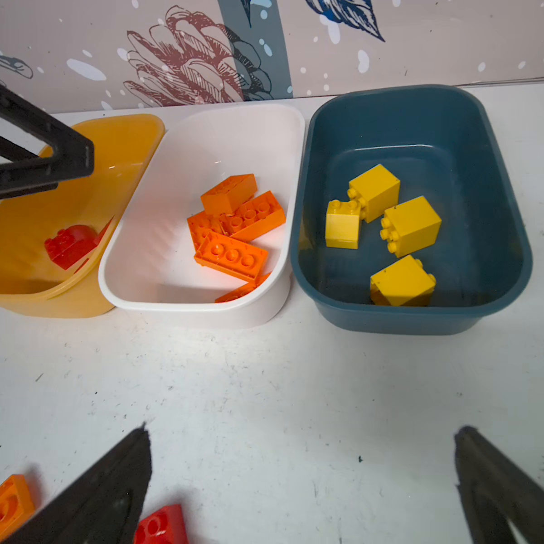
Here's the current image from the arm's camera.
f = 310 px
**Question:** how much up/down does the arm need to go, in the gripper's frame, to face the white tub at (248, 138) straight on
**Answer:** 5.0 cm up

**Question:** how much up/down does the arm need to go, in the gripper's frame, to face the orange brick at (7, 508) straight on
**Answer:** 15.9 cm down

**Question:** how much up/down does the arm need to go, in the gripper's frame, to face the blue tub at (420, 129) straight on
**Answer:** 6.3 cm up

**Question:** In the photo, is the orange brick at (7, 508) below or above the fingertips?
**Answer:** below

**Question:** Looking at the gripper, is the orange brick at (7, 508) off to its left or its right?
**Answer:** left

